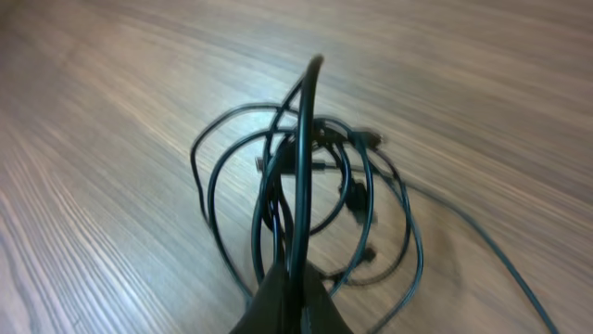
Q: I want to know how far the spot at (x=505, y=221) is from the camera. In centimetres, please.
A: 22.6
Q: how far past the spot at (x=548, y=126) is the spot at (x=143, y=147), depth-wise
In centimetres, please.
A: 12.6
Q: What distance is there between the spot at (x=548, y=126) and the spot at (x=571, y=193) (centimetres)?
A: 5.4
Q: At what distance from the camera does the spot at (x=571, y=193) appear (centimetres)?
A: 21.9
